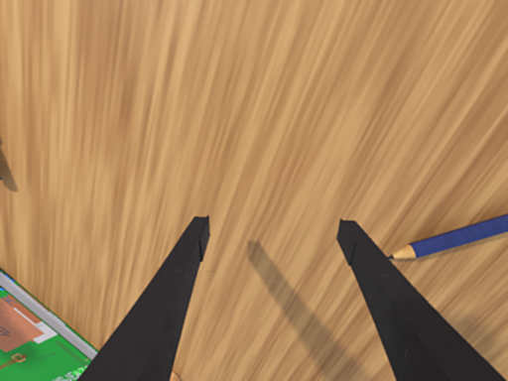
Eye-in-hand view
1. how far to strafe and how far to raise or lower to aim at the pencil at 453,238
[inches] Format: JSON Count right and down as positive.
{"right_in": 4.4, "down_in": 0.7}
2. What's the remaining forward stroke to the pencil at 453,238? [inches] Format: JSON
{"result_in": 0.7}
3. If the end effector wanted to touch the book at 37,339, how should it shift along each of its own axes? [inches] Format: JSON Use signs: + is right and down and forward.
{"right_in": -7.5, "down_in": 5.1, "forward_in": 1.0}
